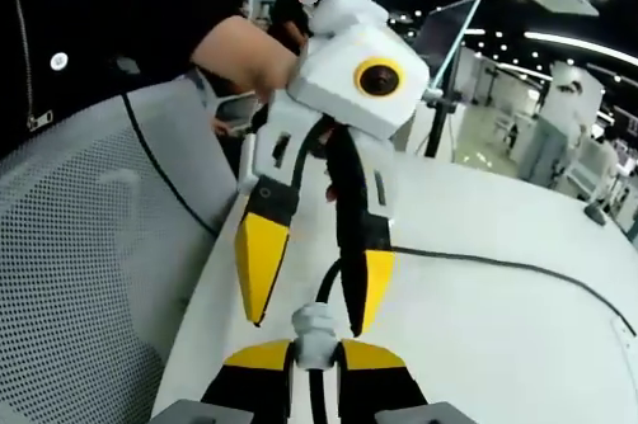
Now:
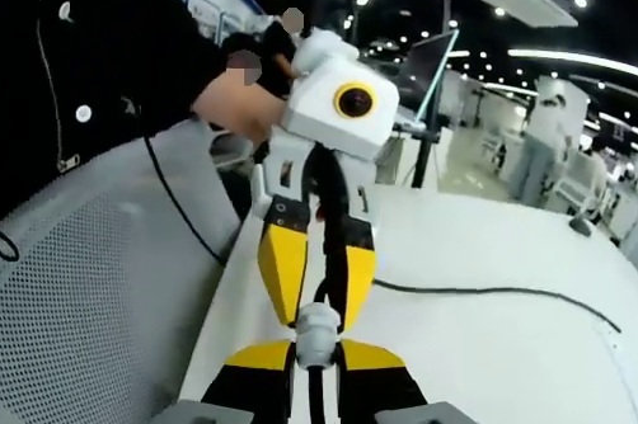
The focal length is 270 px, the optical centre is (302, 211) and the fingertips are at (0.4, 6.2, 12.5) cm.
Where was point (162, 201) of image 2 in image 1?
[143, 165]
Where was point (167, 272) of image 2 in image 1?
[150, 243]
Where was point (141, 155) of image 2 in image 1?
[119, 115]
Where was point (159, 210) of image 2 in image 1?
[140, 175]
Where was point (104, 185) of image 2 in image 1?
[79, 149]
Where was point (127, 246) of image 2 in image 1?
[108, 215]
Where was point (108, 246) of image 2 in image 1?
[83, 216]
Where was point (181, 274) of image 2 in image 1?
[166, 246]
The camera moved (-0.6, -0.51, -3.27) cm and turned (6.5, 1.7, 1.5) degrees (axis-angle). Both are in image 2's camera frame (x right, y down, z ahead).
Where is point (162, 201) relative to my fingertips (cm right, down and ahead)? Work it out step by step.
In image 1: (143, 165)
Lens distortion: too large to triangulate
Estimated depth ≈ 25.1 cm
Right of the camera ≈ -14.5 cm
Down from the camera ≈ -1.0 cm
From the fingertips = (right, down, depth) - fingertips = (-14.5, -1.0, 25.1) - (0.4, 6.2, 12.5) = (-14.9, -7.2, 12.6) cm
Between the fingers? no
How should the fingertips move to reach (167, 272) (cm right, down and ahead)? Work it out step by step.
In image 1: (150, 243)
Lens distortion: noticeable, but triangulation still works here
With the camera's turn undone = (150, 243) rotated by (-6.5, -1.7, -1.5) degrees = (137, 280)
Parallax in x = 137 - 167 = -30 px
Pixels from centre = 137 - 302 = -165 px
Depth = (focal length · move right - pixels from centre · move ahead) / parallax = (270 · (-0.6) - (-165) · (-3.27)) / (-30) = (-162 - 539.55) / (-30) = -701.55 / (-30) = 23.4 cm
Right of the camera ≈ -13.2 cm
Down from the camera ≈ 6.0 cm
From the fingertips = (right, down, depth) - fingertips = (-13.2, 6.0, 23.4) - (0.4, 6.2, 12.5) = (-13.6, -0.2, 10.9) cm
Between the fingers? no
